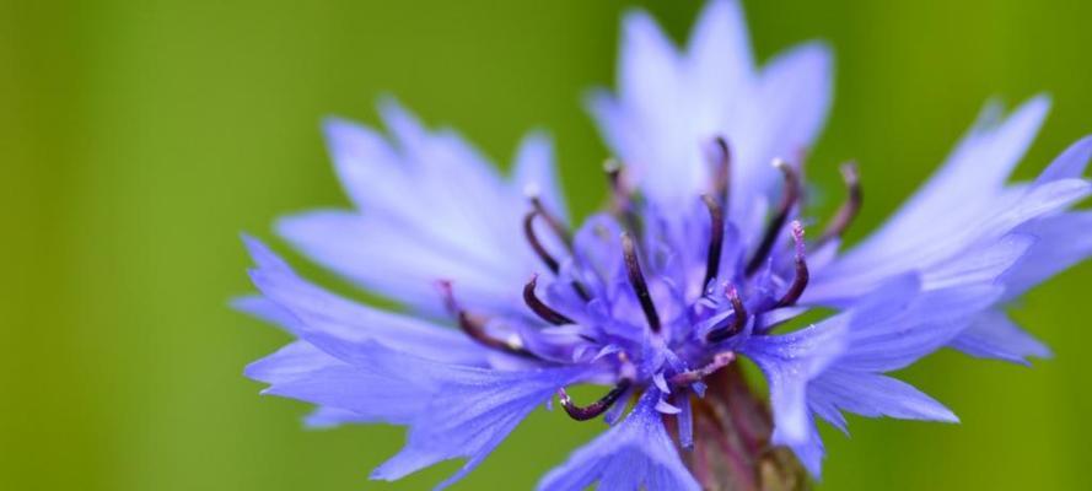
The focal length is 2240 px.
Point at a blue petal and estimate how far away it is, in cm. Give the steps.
Location: (947, 246)
Opposite edges: (805, 297), (1087, 194)
Span in the image = √((1087 − 805)² + (297 − 194)²) = 300 px
Physical span ≈ 1.2 cm
Distance = focal length × physical span / span in the image = 2240 × 1.2 / 300 = 9.0 cm
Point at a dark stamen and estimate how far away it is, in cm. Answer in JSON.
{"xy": [778, 217], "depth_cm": 9.2}
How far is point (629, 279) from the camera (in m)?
0.09
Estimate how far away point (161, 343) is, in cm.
12.2
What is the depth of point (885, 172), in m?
0.12
